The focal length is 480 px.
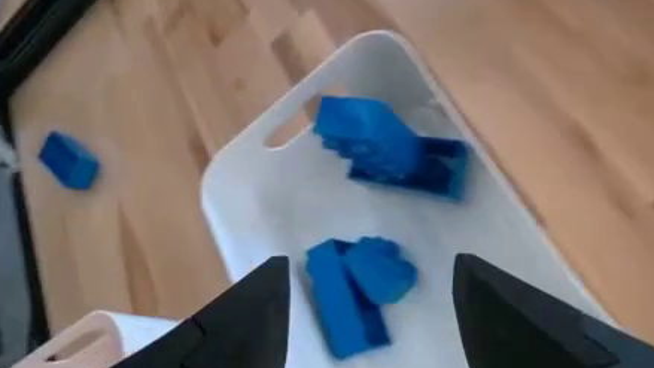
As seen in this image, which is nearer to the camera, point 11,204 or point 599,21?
point 599,21

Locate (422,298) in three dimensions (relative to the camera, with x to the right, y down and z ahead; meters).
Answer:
(0.055, 0.066, 0.275)

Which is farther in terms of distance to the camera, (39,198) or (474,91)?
(39,198)

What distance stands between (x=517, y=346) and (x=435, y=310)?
0.662 feet

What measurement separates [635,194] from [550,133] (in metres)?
0.052

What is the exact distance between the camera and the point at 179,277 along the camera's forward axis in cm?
37.5

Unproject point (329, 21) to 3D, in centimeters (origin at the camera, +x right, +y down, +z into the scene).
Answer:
(0.2, -11.9, 35.8)

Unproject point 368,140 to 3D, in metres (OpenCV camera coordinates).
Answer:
(0.019, -0.020, 0.220)

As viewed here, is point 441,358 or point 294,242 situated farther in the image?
point 294,242

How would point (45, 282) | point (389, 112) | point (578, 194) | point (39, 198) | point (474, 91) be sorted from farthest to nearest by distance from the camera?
point (39, 198) → point (45, 282) → point (474, 91) → point (578, 194) → point (389, 112)

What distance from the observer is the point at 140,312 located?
38.7 cm

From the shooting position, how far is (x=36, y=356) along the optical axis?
31.5cm

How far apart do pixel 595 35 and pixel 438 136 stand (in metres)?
0.100

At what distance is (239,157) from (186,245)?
134 mm

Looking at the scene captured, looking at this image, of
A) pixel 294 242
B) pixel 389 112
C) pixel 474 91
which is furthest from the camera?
pixel 294 242

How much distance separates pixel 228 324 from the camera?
0.072m

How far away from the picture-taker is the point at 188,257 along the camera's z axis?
0.375 metres

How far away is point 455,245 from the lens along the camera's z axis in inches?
10.74

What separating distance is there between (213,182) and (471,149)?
5.86 inches

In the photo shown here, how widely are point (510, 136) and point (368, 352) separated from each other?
0.492 feet

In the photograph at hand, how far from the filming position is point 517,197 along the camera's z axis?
264mm

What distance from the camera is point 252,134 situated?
0.877 ft

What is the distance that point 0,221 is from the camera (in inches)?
20.35
